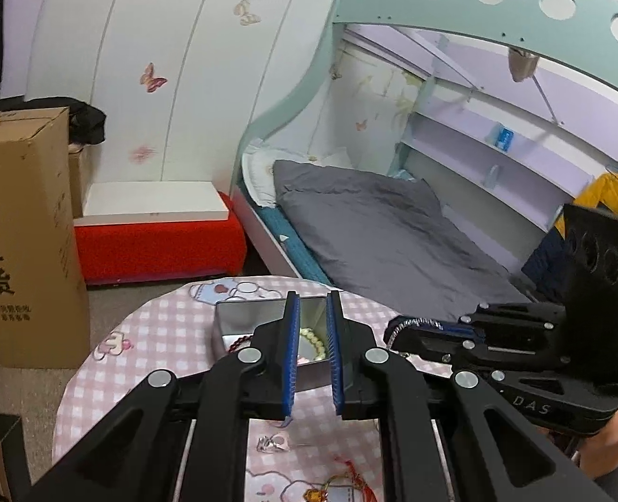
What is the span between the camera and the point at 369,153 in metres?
1.806

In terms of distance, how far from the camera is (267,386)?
7.3 centimetres

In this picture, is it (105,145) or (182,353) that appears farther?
(105,145)

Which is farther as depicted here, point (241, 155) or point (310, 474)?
point (241, 155)

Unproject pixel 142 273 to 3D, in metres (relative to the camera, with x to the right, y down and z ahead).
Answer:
(-0.706, 0.109, 1.097)

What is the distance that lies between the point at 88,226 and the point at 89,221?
0.069 feet

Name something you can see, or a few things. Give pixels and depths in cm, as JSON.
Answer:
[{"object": "tin", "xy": [244, 313], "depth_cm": 33.0}, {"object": "grey duvet", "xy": [386, 237], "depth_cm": 116.5}]

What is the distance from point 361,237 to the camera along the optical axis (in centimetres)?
111.3

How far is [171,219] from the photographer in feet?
3.559

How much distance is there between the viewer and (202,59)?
3.293 ft

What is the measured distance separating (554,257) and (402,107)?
1330 millimetres

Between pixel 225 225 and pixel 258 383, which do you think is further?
pixel 225 225

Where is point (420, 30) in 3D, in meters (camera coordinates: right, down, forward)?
(0.705, -1.367, 1.349)

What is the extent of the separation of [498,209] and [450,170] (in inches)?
16.57

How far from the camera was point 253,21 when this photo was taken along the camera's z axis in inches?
38.79

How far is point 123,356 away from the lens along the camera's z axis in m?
0.265

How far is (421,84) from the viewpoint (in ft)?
5.428

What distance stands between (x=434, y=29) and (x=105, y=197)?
141.9cm
